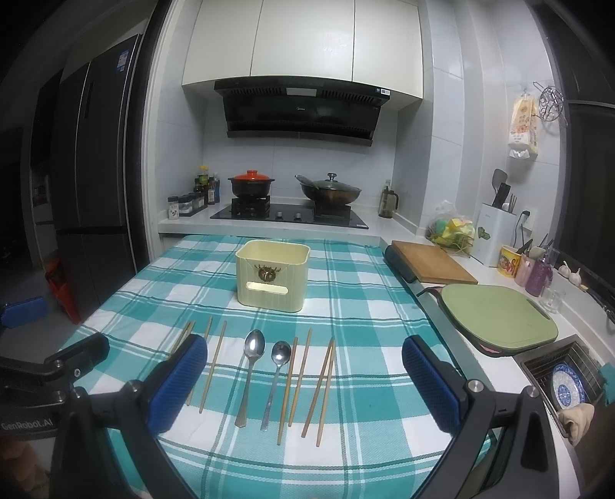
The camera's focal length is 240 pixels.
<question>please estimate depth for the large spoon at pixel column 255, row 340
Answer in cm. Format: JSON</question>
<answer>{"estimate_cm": 41.9}</answer>
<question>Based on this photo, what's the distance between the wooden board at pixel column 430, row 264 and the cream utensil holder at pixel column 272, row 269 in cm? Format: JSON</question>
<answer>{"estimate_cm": 49.7}</answer>
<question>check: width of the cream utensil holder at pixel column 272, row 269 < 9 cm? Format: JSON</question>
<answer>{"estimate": false}</answer>
